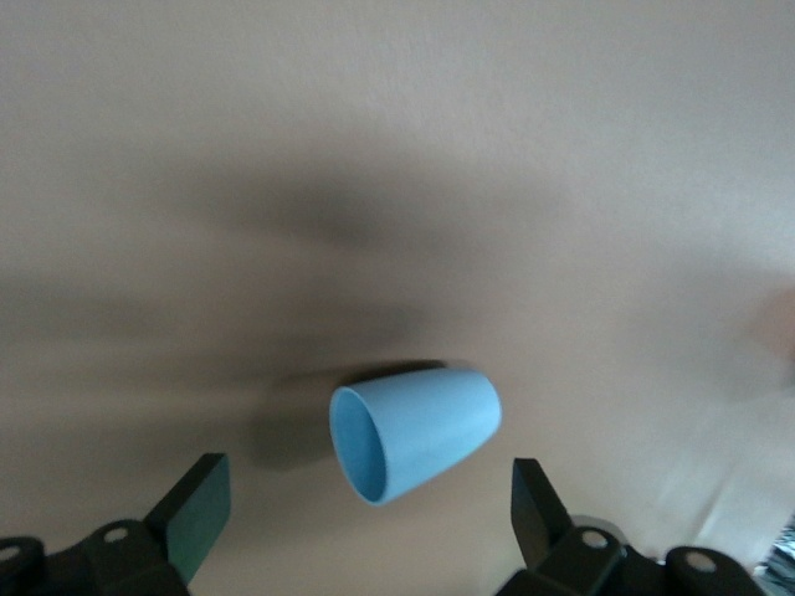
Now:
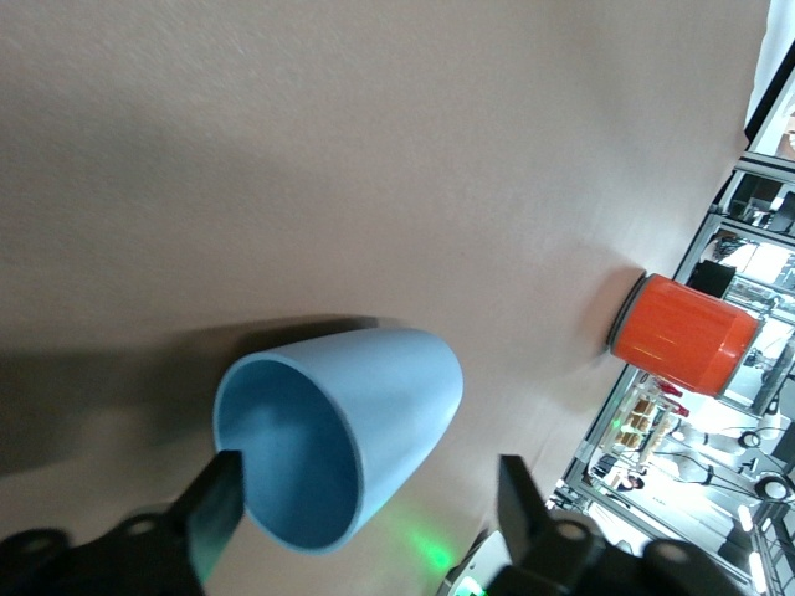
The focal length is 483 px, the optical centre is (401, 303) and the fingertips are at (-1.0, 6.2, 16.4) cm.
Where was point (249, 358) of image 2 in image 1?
[339, 389]
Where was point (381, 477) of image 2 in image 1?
[407, 470]
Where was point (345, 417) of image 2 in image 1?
[378, 429]
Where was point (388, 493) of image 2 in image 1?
[415, 482]
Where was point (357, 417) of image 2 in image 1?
[388, 430]
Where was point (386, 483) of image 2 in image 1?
[413, 475]
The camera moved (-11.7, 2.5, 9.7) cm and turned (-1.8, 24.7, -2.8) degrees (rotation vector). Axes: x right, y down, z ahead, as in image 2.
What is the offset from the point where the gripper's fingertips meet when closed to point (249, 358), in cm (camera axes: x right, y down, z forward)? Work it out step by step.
Match in image 1: (339, 389)
Lens distortion: small
Without the rotation = (339, 389) rotated by (1.8, -24.7, 2.8) degrees = (95, 377)
Parallax in x = 95 - 249 = -154 px
Pixels from centre = 95 - 401 = -306 px
Depth = (focal length * move right - pixels from centre * move ahead) / parallax = (483 * (-11.7) - (-306) * 9.7) / (-154) = (-5651.1 - (-2968.2)) / (-154) = -2682.9 / (-154) = 17.4 cm
Right of the camera = (x - centre x) * depth / focal length = (249 - 401) * 17.4 / 483 = -5.5 cm
Down from the camera = (y - centre y) * depth / focal length = (358 - 303) * 17.4 / 483 = 2.0 cm
From the fingertips = (right, down, depth) - fingertips = (-5.5, 2.0, 17.4) - (-1.0, 6.2, 16.4) = (-4.5, -4.2, 1.0) cm
If I closed now, would that point be between the fingertips? no
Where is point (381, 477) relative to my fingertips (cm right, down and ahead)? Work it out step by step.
Match in image 1: (407, 470)
Lens distortion: small
Without the rotation = (407, 470) rotated by (1.8, -24.7, 2.8) degrees = (178, 463)
Parallax in x = 178 - 381 = -203 px
Pixels from centre = 178 - 401 = -223 px
Depth = (focal length * move right - pixels from centre * move ahead) / parallax = (483 * (-11.7) - (-223) * 9.7) / (-203) = (-5651.1 - (-2163.1)) / (-203) = -3488 / (-203) = 17.2 cm
Right of the camera = (x - centre x) * depth / focal length = (381 - 401) * 17.2 / 483 = -0.7 cm
Down from the camera = (y - centre y) * depth / focal length = (477 - 303) * 17.2 / 483 = 6.2 cm
From the fingertips = (right, down, depth) - fingertips = (-0.7, 6.2, 17.2) - (-1.0, 6.2, 16.4) = (0.3, 0.0, 0.8) cm
If I closed now, would that point be between the fingertips? maybe
